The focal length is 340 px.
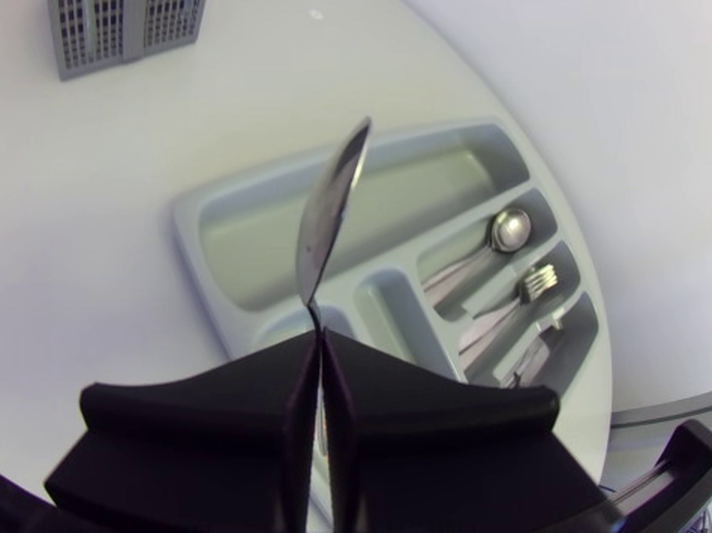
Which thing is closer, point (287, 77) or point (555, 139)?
point (287, 77)

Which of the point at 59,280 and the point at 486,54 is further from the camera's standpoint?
the point at 486,54

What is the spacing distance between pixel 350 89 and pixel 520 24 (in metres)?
0.365

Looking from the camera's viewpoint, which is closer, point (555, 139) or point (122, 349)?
point (122, 349)

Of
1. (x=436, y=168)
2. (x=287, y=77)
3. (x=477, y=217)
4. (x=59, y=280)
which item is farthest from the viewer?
(x=436, y=168)

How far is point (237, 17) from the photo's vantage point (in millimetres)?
291

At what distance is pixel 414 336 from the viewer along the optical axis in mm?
230

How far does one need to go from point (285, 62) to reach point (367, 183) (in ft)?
0.518

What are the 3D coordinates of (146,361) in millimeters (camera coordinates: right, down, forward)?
(-123, 59, 169)

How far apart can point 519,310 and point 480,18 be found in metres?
0.490

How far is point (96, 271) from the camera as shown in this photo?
168mm

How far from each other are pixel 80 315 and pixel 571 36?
68.1 centimetres

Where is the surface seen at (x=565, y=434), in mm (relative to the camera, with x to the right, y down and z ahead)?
(265, 211, 328)

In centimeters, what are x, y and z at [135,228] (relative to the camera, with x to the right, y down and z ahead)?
(-14.3, -2.4, 18.8)

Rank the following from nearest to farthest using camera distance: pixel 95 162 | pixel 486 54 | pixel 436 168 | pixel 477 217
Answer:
pixel 95 162 < pixel 477 217 < pixel 436 168 < pixel 486 54

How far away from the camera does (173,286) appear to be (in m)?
0.191

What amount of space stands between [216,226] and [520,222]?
30.7 cm

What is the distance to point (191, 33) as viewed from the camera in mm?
237

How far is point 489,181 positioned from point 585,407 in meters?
0.337

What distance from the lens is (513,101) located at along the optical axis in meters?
0.505

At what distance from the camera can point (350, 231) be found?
0.871 feet

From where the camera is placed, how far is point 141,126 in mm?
207

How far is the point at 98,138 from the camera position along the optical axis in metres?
0.187
